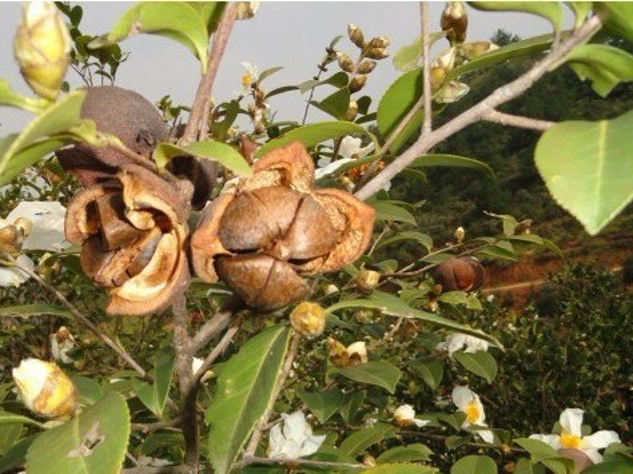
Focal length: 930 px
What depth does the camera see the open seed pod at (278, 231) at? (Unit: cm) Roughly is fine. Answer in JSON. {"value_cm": 28}
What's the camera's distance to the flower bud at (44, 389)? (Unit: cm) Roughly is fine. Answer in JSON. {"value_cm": 29}
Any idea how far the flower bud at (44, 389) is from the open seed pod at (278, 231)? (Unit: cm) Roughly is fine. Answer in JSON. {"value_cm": 9}
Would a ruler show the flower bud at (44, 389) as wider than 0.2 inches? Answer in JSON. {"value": true}
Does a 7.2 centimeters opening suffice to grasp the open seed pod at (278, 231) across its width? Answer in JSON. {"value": true}
